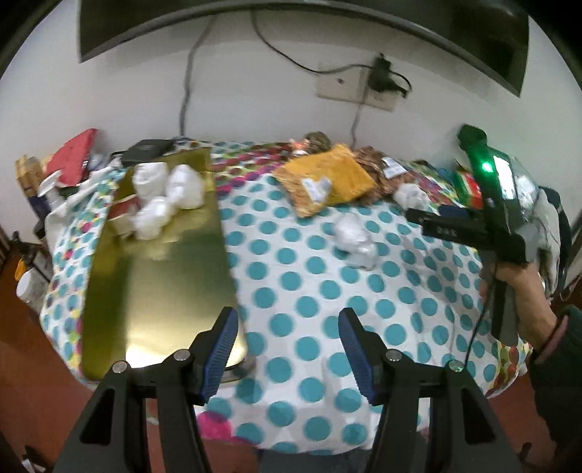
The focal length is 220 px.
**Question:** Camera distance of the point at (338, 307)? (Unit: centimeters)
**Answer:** 22.1 cm

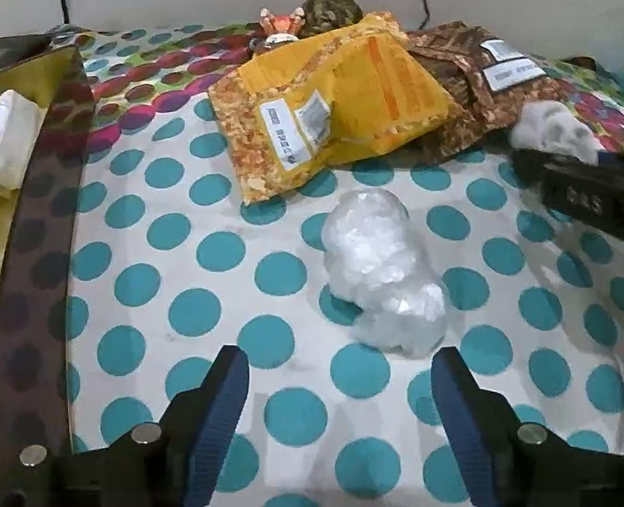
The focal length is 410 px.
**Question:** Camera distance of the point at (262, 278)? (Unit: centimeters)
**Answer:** 18.7 cm

